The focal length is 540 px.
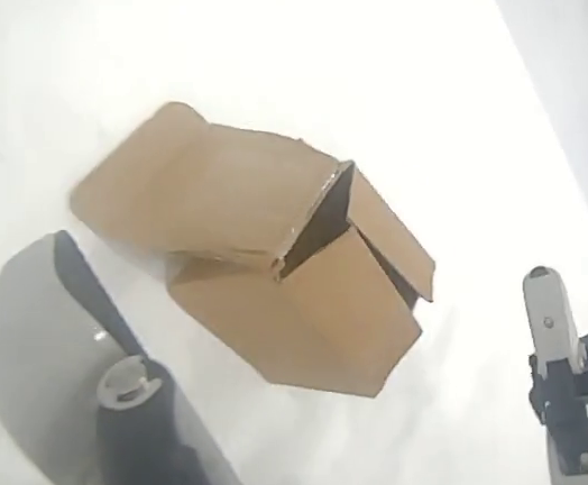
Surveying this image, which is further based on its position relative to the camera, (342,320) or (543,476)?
(543,476)

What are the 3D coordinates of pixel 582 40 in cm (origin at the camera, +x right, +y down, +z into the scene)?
(140.8, -101.5, 241.8)

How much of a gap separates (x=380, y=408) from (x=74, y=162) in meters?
0.24

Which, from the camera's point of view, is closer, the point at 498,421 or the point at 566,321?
the point at 566,321

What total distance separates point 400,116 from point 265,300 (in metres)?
0.22

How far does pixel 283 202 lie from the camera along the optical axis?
233mm

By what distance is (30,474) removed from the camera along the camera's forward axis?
0.24 metres

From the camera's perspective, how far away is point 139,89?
10.79 inches

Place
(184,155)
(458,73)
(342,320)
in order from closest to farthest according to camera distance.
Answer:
1. (342,320)
2. (184,155)
3. (458,73)

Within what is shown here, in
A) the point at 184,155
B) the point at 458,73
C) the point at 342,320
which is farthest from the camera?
the point at 458,73

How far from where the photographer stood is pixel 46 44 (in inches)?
9.84

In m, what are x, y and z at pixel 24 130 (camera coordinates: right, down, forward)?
(-0.106, -0.045, 0.244)

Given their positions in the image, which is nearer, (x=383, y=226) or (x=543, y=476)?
(x=383, y=226)

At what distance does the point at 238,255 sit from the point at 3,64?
4.69 inches

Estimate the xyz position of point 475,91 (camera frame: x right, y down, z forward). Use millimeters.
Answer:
(165, -142, 479)

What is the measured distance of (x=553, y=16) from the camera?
2.19 m

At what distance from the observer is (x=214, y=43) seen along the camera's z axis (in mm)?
301

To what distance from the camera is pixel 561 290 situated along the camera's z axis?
0.24 meters

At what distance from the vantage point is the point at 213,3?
0.30 meters

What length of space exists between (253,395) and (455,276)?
8.22 inches

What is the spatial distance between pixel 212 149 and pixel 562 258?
477 millimetres

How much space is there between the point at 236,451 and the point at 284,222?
138mm

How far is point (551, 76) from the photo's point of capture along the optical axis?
2.14m
